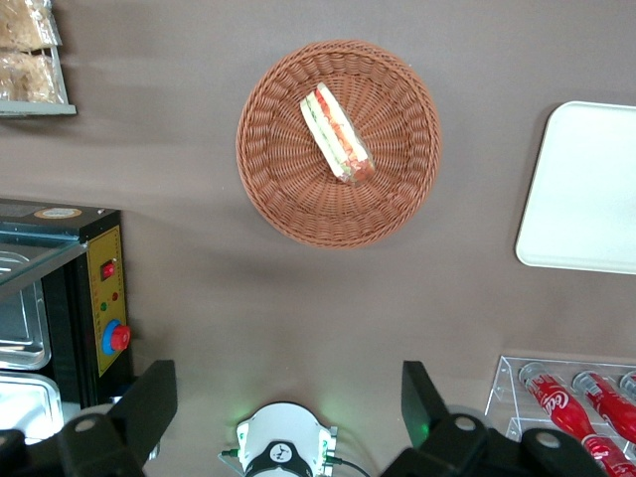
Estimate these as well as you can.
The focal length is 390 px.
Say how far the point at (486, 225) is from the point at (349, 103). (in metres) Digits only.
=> 0.302
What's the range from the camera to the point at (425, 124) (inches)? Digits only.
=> 21.3
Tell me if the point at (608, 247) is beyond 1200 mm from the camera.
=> No
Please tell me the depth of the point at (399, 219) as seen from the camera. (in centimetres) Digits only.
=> 58.2
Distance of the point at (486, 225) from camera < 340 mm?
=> No
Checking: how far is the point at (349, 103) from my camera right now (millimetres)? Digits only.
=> 565
